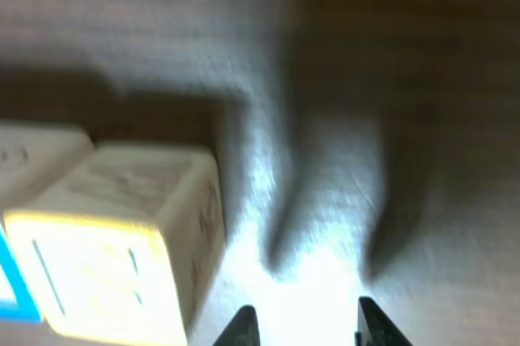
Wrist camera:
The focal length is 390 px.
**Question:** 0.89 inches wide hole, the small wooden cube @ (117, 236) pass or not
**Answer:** No

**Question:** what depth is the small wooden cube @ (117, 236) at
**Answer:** Approx. 0.063 meters

